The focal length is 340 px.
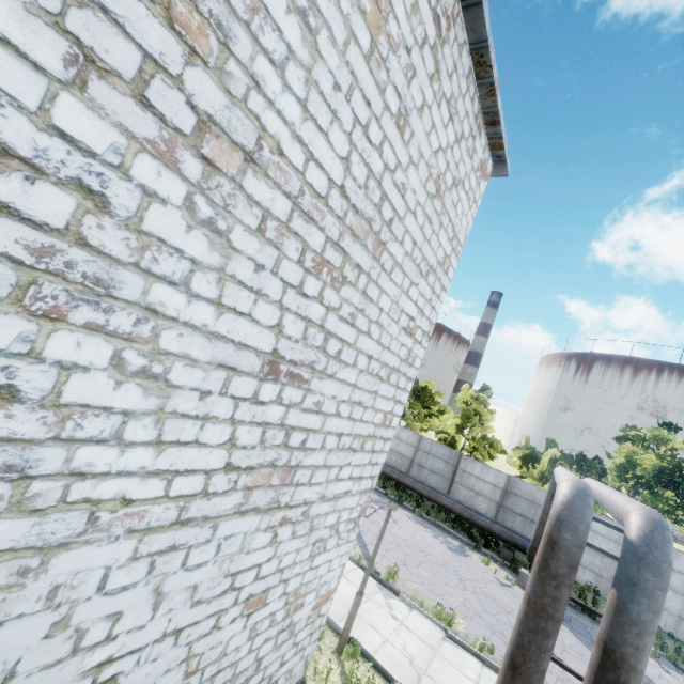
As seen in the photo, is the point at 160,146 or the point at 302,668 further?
the point at 302,668

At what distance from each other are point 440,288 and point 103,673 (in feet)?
22.8

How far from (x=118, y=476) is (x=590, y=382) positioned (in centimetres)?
9093

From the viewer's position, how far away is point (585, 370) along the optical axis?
76.0m

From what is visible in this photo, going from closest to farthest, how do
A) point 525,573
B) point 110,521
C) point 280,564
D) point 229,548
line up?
1. point 110,521
2. point 229,548
3. point 280,564
4. point 525,573

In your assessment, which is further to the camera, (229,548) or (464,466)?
(464,466)

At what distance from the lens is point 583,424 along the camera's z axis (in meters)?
72.2

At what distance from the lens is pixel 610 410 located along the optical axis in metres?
69.0

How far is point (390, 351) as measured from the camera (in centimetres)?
588

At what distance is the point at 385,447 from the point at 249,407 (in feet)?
12.8

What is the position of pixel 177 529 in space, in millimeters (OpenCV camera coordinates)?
(-1573, 1798, 3279)

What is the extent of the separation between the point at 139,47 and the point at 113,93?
0.34 meters

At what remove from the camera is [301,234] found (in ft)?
11.7

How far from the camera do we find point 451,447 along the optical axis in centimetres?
2461

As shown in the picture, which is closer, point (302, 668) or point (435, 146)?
point (435, 146)

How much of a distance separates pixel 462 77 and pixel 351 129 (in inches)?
121

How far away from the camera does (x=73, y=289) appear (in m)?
2.15

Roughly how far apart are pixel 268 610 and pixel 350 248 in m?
5.21

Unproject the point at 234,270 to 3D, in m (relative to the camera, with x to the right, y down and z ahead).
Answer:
(-0.96, -0.63, 3.04)

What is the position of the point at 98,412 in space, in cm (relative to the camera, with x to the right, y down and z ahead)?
(-175, 50, 246)

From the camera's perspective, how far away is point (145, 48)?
213cm

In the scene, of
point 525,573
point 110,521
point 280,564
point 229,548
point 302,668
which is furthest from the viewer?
point 525,573

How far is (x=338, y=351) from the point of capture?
4633 millimetres
